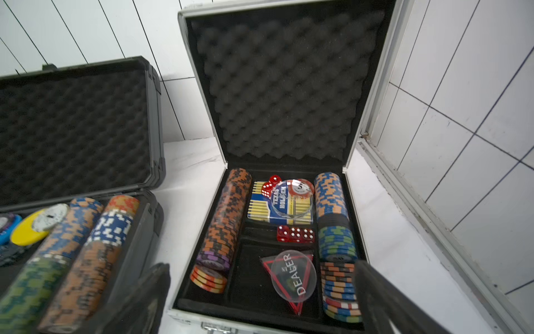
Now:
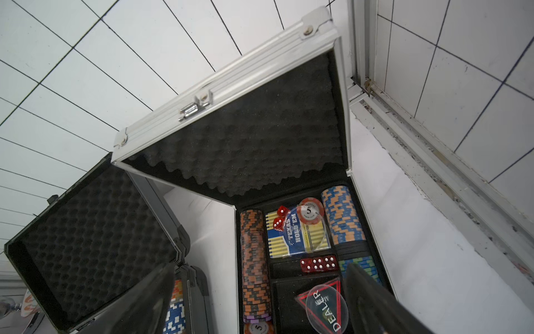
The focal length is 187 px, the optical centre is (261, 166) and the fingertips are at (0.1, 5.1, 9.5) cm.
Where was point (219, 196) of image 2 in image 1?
[220, 142]
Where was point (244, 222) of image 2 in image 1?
[233, 176]
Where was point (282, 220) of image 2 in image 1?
[272, 185]
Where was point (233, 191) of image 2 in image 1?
[234, 145]
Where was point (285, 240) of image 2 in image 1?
[268, 204]
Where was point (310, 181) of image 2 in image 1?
[308, 165]
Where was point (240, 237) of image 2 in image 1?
[223, 188]
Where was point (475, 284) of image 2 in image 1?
[438, 291]
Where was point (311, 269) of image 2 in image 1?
[287, 235]
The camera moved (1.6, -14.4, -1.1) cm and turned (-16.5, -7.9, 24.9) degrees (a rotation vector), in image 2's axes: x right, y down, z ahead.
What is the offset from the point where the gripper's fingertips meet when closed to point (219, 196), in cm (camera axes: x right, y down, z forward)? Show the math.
In image 1: (220, 142)
Lens distortion: small
Without the rotation = (220, 142) rotated by (16.5, 7.9, -24.9) degrees = (226, 102)
Parallax in y = 102 - 196 = -94 px
Pixels from centre = 102 - 166 = -64 px
Depth = (focal length * move down - pixels from centre * move ahead) / parallax = (187 * (-14.4) - (-64) * (-1.1)) / (-94) = (-2692.8 - 70.4) / (-94) = -2763.2 / (-94) = 29.4 cm
Right of the camera ~ -6.6 cm
Down from the camera ~ 4.5 cm
Offset = (right, down, depth) - fingertips = (-6.6, 4.5, 29.4) - (0.1, 5.1, 9.5) = (-6.7, -0.6, 19.9) cm
Between the fingers? no
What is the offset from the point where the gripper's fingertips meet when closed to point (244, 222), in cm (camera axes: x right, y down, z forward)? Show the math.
In image 1: (233, 176)
Lens distortion: small
Without the rotation = (233, 176) rotated by (16.5, 7.9, -24.9) degrees = (253, 129)
Parallax in y = 129 - 222 = -93 px
Pixels from centre = 129 - 166 = -37 px
Depth = (focal length * move down - pixels from centre * move ahead) / parallax = (187 * (-14.4) - (-37) * (-1.1)) / (-93) = (-2692.8 - 40.7) / (-93) = -2733.5 / (-93) = 29.4 cm
Right of the camera ~ -2.7 cm
Down from the camera ~ 8.3 cm
Offset = (right, down, depth) - fingertips = (-2.7, 8.3, 29.4) - (0.1, 5.1, 9.5) = (-2.8, 3.2, 19.9) cm
Between the fingers? no
